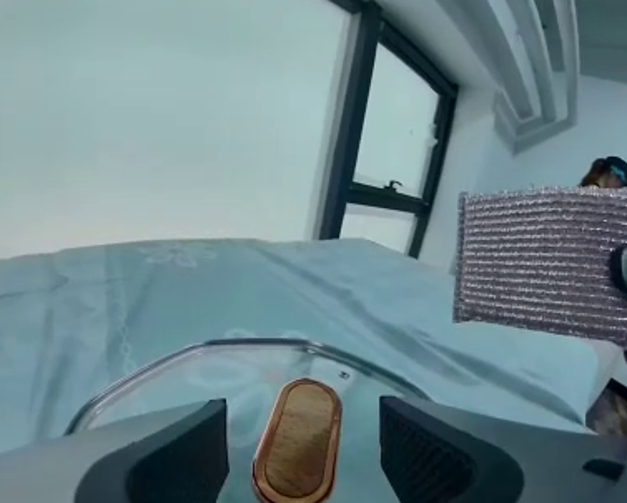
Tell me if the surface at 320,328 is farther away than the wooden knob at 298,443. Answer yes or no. Yes
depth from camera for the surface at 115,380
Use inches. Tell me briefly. The surface at 115,380 appears at a camera distance of 7 inches.
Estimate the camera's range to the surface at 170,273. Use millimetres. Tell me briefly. The camera is separated from the surface at 170,273 by 383 millimetres.
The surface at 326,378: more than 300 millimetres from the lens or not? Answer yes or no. No
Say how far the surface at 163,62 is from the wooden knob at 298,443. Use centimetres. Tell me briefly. The estimated distance from the wooden knob at 298,443 to the surface at 163,62 is 99 centimetres.
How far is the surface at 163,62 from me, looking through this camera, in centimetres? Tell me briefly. The distance from the camera to the surface at 163,62 is 63 centimetres.
